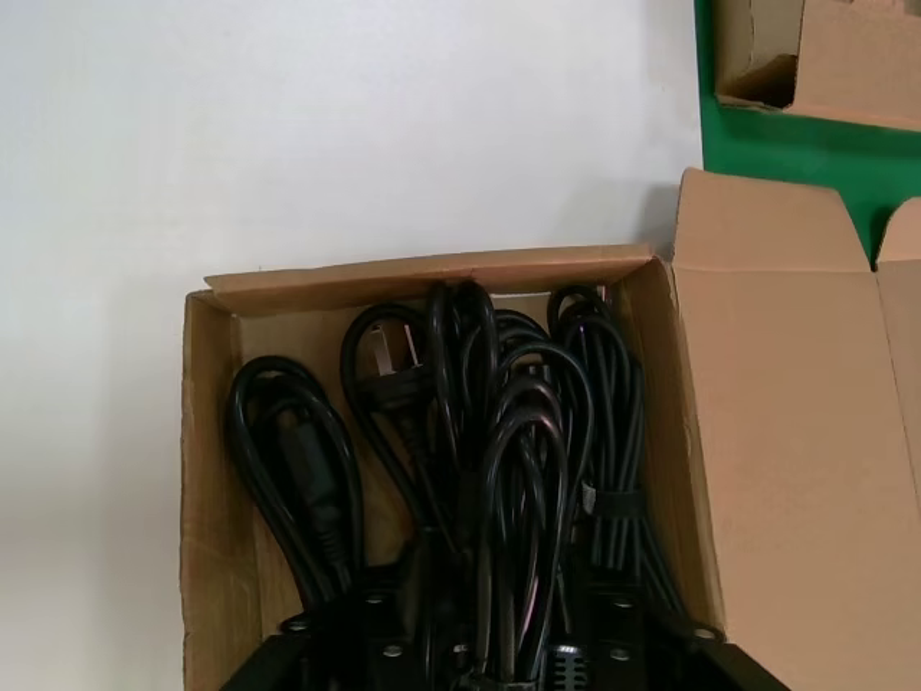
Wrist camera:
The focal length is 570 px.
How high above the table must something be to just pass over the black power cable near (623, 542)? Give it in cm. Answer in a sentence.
The top of the black power cable near (623, 542) is 4 centimetres above the table.
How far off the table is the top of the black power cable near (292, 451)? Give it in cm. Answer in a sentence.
The top of the black power cable near (292, 451) is 3 centimetres above the table.
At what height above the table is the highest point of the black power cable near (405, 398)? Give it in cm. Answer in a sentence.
The top of the black power cable near (405, 398) is 4 centimetres above the table.
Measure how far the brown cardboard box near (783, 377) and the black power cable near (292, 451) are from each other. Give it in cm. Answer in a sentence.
The segment joining the brown cardboard box near (783, 377) and the black power cable near (292, 451) has a length of 24 centimetres.
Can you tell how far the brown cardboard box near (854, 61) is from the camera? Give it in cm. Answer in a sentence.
From the viewpoint of this photo, the brown cardboard box near (854, 61) is 27 centimetres away.
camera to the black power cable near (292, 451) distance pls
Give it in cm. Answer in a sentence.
In camera coordinates, the black power cable near (292, 451) has a depth of 21 centimetres.
